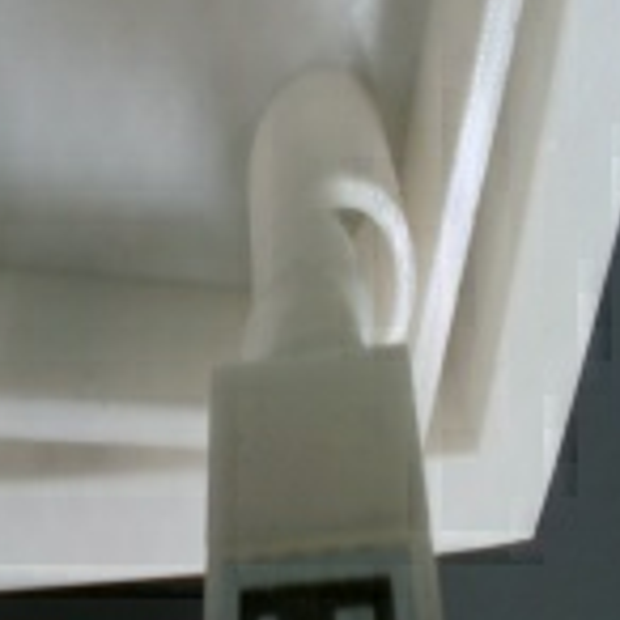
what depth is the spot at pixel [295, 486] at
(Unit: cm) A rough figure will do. 8 centimetres.
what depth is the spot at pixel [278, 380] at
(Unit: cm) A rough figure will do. 9 centimetres.
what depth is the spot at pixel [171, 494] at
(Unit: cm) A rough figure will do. 15 centimetres.
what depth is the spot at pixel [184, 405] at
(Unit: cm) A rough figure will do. 14 centimetres.
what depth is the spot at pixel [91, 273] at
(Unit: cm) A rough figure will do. 16 centimetres.
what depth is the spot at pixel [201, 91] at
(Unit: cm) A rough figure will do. 14 centimetres.
